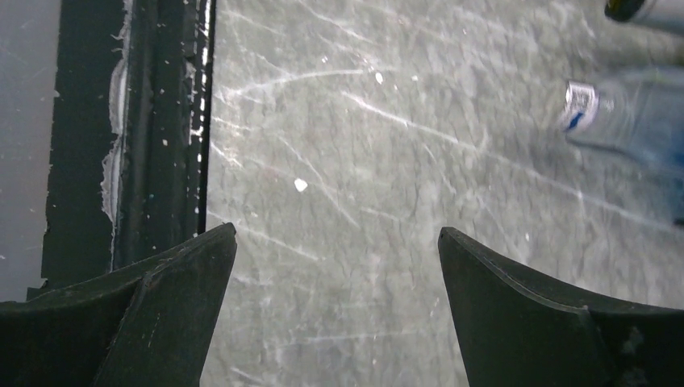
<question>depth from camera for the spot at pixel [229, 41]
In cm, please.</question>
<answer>It's 28.2 cm away.</answer>
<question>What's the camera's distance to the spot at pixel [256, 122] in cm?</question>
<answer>Depth: 27.7 cm.</answer>
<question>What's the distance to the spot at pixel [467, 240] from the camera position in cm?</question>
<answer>I'd say 12.2 cm.</answer>
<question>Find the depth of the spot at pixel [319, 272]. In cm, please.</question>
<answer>26.7 cm from the camera.</answer>
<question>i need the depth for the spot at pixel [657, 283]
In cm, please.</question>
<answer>Estimated at 27.3 cm.</answer>
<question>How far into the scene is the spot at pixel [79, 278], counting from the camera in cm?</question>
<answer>25.8 cm from the camera.</answer>
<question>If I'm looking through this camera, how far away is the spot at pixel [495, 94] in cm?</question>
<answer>Depth: 28.3 cm.</answer>
